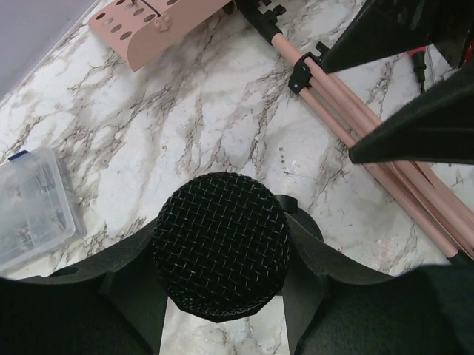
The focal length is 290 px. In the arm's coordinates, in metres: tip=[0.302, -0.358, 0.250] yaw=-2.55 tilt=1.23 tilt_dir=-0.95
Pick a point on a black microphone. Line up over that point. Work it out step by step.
Black microphone: pixel (223, 243)
Spot straight below the gripper: (226, 217)
Error right in the image ≈ 0.004 m
Error up in the image ≈ -0.019 m
Image right, in the arm's axes = (cos(yaw), sin(yaw)) = (cos(-2.55), sin(-2.55)) = (-0.830, -0.558)
Image up, in the arm's axes = (-sin(yaw), cos(yaw)) = (0.558, -0.830)
Move = error right · image right + error up · image up = 0.004 · (-0.830, -0.558) + (-0.019) · (0.558, -0.830) = (-0.014, 0.014) m
Target = tip + move = (0.302, -0.358) + (-0.014, 0.014) = (0.288, -0.344) m
Distance to move = √((-0.014)² + 0.014²) = 0.01980 m
Lined up to begin with (within 0.02 m)? 0.01980 < 0.02, so yes
